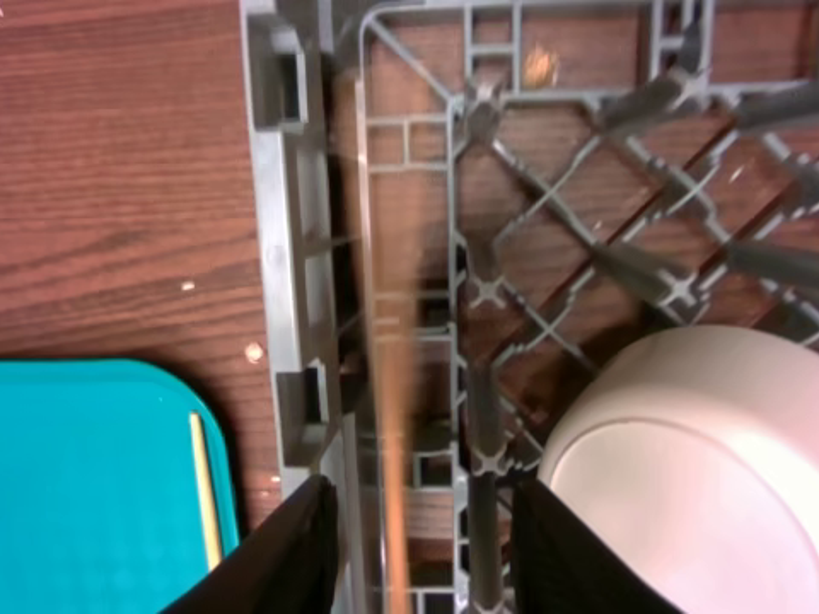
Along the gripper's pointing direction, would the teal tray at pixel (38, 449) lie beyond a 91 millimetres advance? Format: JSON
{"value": true}
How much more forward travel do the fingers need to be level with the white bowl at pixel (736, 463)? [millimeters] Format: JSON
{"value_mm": 41}
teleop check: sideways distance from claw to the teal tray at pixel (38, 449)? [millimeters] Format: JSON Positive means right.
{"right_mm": -196}
